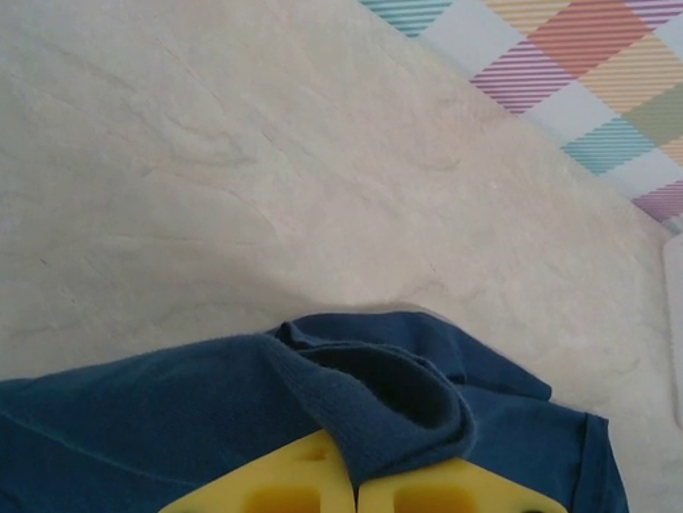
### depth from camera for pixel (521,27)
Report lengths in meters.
About 0.534 meters.

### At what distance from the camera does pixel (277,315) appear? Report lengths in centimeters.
About 37.4 centimeters.

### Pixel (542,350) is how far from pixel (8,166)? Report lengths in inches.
About 19.2 inches.

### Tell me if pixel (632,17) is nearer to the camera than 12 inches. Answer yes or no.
No.

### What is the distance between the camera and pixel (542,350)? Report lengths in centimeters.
About 53.2 centimeters.

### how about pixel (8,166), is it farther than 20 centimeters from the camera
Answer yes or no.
Yes.

